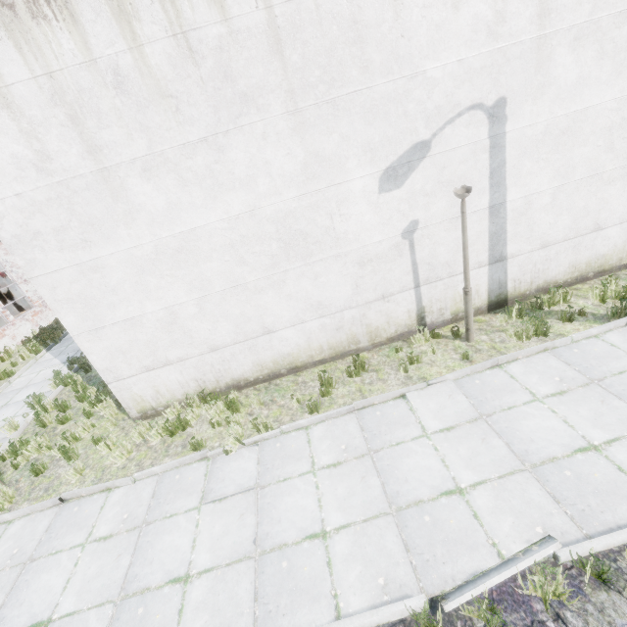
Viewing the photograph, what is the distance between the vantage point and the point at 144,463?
647 centimetres

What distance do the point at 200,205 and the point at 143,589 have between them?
6.07 m

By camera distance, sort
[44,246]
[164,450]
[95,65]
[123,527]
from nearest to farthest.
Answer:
[95,65] → [123,527] → [44,246] → [164,450]

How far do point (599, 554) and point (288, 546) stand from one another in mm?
3657

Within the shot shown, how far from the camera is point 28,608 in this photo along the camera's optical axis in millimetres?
4566

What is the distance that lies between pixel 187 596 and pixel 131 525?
1816 millimetres

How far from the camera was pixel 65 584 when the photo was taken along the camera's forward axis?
4738 millimetres

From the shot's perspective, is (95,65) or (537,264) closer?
(95,65)

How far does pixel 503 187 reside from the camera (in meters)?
6.55

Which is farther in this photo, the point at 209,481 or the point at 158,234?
the point at 158,234

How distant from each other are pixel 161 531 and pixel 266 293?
4559mm

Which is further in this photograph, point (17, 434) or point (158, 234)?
point (17, 434)

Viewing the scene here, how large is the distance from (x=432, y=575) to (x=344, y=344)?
15.2ft

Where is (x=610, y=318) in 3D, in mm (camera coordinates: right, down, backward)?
(6165, 112, -6500)

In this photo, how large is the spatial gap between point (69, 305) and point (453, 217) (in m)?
8.11

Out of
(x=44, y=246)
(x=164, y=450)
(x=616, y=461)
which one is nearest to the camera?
(x=616, y=461)

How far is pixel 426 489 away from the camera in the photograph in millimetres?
4539

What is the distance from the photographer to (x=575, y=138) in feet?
20.8

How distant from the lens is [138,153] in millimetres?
5387

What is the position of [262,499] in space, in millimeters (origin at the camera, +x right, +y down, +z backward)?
(-835, 3014, -5090)

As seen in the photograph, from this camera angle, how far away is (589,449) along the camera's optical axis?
4426mm

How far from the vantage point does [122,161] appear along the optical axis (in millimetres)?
5402

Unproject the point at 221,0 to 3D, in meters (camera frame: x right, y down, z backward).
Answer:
(-1.38, -4.71, -4.72)
